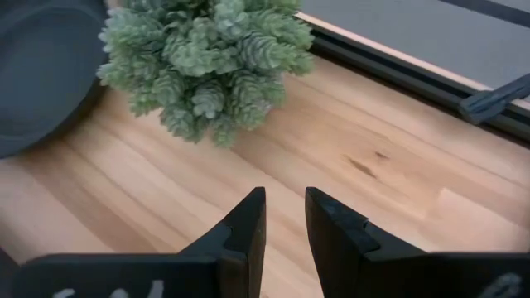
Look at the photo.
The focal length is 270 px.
Judging by the wrist camera, the tool tip reaches alignment with the plate at (41, 74) by moving up.
The gap from the gripper tips to the plant at (207, 57) is around 93 mm.
The z-distance from the camera to the plate at (41, 74) is 335 mm.
The side-to-side move that centers the gripper on the plate at (41, 74) is 291 mm left.
